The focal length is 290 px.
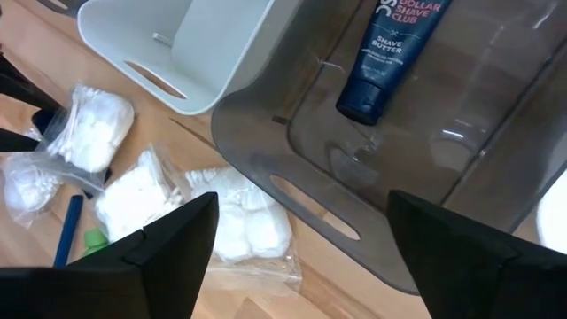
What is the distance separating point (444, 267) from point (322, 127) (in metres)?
0.143

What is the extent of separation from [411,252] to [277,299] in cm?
15.7

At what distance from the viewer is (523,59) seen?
0.552 ft

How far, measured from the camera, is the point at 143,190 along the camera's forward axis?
0.257 m

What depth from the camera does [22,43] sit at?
0.364 meters

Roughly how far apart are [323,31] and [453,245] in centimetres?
17.3

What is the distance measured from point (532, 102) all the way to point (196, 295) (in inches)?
7.95

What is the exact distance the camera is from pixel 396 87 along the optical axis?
17.8cm

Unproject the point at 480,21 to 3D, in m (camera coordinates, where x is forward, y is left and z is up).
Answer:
(0.177, -0.123, 0.084)

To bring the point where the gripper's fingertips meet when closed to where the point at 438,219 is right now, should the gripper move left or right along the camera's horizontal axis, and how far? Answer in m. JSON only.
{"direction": "right", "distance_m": 0.036}

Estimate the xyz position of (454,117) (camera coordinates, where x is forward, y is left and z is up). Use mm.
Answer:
(182, -109, 26)

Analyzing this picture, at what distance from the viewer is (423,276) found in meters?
0.093

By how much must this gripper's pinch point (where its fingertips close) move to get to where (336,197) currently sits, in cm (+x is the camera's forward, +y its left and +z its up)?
(10.2, -2.9, -1.0)

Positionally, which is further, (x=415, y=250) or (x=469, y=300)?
(x=415, y=250)

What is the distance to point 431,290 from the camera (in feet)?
0.295

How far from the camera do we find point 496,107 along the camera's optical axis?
0.173m

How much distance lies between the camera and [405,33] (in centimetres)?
17.8

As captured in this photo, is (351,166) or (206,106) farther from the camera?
(351,166)

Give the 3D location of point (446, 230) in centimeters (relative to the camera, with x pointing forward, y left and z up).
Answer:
(8.1, -4.6, -2.0)

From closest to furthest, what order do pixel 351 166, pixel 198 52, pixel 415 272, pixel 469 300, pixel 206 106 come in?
pixel 469 300 < pixel 415 272 < pixel 206 106 < pixel 351 166 < pixel 198 52

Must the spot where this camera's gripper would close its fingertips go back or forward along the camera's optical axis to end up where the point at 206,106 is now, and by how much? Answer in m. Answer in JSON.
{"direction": "forward", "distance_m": 0.049}

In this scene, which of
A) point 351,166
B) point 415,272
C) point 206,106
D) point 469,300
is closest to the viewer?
point 469,300

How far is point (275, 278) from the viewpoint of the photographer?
22.8 cm

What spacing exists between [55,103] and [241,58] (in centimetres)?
26.7

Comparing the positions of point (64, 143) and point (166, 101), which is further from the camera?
point (64, 143)

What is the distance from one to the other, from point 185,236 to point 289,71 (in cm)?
14.8

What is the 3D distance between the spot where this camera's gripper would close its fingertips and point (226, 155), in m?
0.061
